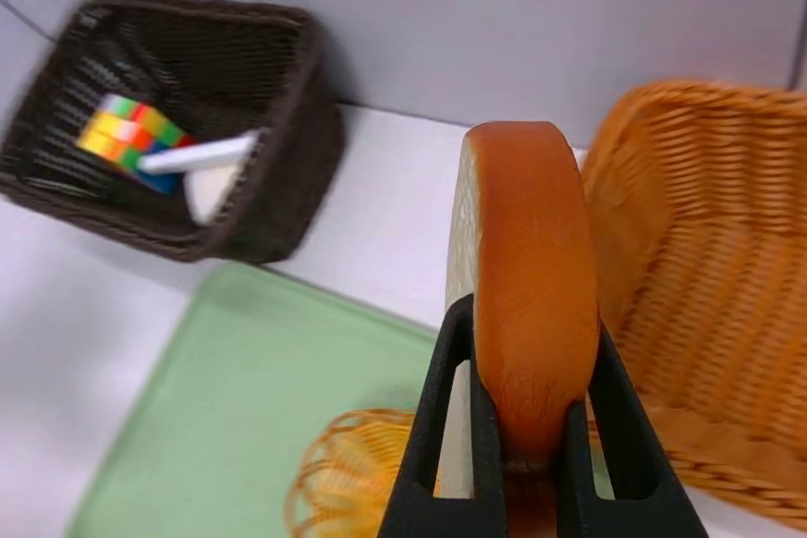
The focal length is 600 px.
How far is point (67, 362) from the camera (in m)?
0.538
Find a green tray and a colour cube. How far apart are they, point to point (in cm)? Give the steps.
Green tray: pixel (283, 357), depth ~ 45.5 cm
Colour cube: pixel (130, 132), depth ~ 49.6 cm
Difference across the image ~ 23.2 cm
Depth difference = 49.6 - 45.5 = 4.1 cm
Straight-line distance = sqrt(difference across the image**2 + depth difference**2) = sqrt(23.2**2 + 4.1**2) = 23.6 cm
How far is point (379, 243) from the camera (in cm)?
46.8
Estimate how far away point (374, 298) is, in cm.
44.7
